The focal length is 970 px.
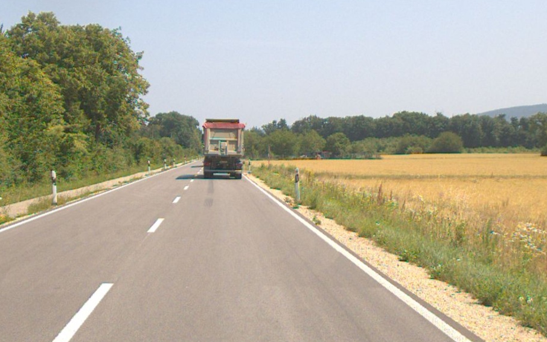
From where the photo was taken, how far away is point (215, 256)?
592 inches

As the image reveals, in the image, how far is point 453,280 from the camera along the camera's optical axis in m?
13.3

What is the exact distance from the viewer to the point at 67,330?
8514 millimetres

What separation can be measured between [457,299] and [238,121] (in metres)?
58.9

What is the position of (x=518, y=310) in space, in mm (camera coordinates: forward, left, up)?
(10598, -2624, -1426)

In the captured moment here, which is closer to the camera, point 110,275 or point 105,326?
point 105,326

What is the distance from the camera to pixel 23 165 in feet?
154

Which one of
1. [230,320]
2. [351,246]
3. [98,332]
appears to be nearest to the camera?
[98,332]

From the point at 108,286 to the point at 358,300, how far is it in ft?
9.64

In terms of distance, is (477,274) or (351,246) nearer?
(477,274)

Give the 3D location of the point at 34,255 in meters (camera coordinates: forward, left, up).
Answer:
(15.38, 3.81, -1.28)

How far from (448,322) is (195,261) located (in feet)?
19.1

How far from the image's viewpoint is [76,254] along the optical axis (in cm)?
1539

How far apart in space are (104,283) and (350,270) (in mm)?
3594

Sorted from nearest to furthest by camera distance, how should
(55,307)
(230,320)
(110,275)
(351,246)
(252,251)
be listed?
(230,320)
(55,307)
(110,275)
(252,251)
(351,246)

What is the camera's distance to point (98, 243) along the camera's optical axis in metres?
17.3

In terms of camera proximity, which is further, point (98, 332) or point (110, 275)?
point (110, 275)

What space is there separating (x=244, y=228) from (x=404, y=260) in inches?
221

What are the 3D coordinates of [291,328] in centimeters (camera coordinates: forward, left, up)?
(885, -17, -135)

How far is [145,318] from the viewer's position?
30.0ft

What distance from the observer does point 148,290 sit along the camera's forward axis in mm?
11225

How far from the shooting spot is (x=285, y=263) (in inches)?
560

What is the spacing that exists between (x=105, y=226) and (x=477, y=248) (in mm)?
8617
